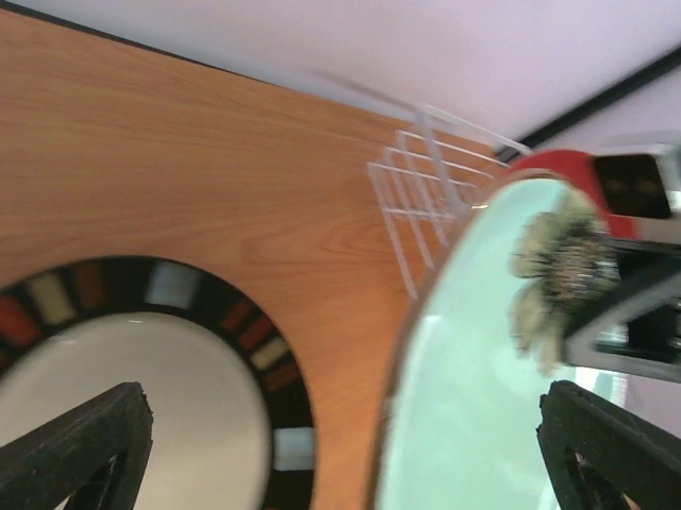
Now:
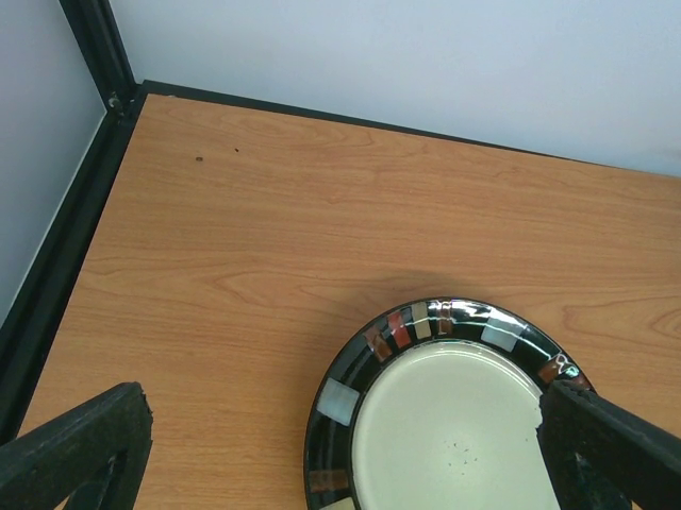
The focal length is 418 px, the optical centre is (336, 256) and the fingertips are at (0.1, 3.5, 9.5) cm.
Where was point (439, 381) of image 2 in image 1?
[98, 371]
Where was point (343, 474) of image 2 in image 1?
out of view
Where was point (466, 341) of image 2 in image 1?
[129, 309]
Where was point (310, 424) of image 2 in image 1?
out of view
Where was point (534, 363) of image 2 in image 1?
[215, 314]
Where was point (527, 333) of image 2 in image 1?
[203, 283]
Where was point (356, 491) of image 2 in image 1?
out of view
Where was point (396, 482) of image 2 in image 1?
out of view
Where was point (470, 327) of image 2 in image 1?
[132, 291]
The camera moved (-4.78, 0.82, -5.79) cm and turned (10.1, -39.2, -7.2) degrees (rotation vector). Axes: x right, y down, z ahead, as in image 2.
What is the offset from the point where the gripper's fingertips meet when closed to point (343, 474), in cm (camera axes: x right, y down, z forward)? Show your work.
Same point in image 1: out of view, so can't triangulate
Estimated depth ≈ 26.2 cm
Right of the camera = (x − centre x) × depth / focal length = (343 − 336) × 26.2 / 418 = 0.4 cm
Down from the camera = (y − centre y) × depth / focal length = (474 − 256) × 26.2 / 418 = 13.7 cm
Offset = (right, down, depth) − fingertips = (0.4, 13.7, 26.2) − (0.1, 3.5, 9.5) = (0.3, 10.2, 16.7) cm
Between the fingers? no
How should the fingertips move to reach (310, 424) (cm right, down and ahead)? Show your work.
Same point in image 1: out of view, so can't triangulate
Estimated depth ≈ 26.4 cm
Right of the camera = (x − centre x) × depth / focal length = (310 − 336) × 26.4 / 418 = -1.6 cm
Down from the camera = (y − centre y) × depth / focal length = (424 − 256) × 26.4 / 418 = 10.6 cm
Offset = (right, down, depth) − fingertips = (-1.6, 10.6, 26.4) − (0.1, 3.5, 9.5) = (-1.7, 7.1, 16.9) cm
Between the fingers? no
